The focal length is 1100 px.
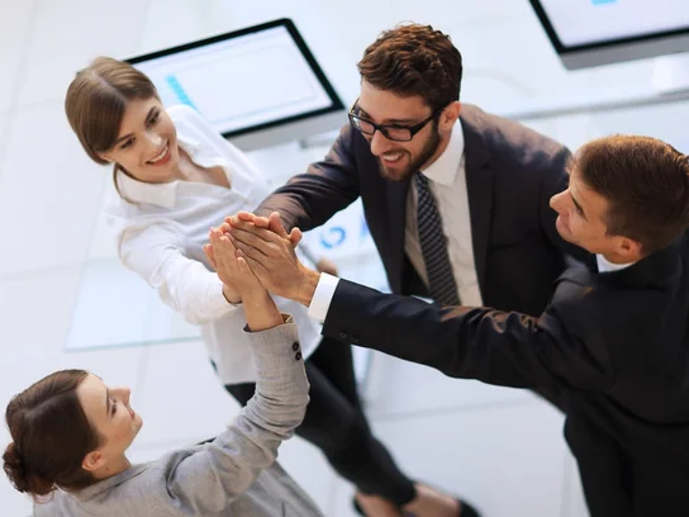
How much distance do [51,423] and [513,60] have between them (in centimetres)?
276

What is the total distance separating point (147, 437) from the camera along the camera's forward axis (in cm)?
355

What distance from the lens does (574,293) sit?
1991 mm

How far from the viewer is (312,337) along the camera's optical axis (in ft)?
8.63

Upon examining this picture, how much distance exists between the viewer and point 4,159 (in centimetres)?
464

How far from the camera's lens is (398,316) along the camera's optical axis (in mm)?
2073

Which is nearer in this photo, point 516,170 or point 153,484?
point 153,484

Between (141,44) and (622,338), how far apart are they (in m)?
3.39

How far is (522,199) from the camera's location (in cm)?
230

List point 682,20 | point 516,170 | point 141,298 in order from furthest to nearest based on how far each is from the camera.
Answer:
point 141,298
point 682,20
point 516,170

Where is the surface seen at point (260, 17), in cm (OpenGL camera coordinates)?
(-36, 103, -468)

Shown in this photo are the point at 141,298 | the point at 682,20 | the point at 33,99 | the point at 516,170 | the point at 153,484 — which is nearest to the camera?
the point at 153,484

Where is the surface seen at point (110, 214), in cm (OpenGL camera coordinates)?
(-53, 10, -249)

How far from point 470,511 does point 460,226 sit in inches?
38.8

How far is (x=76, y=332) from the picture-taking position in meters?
3.88

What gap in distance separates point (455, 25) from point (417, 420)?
175cm

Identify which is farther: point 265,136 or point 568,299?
point 265,136

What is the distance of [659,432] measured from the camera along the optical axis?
6.93 ft

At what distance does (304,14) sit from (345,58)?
403 millimetres

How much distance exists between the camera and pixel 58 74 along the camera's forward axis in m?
4.91

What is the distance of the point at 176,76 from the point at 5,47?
2304 mm

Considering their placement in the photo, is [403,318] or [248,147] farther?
[248,147]

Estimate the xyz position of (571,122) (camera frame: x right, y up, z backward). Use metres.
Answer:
(0.78, 0.47, -3.78)
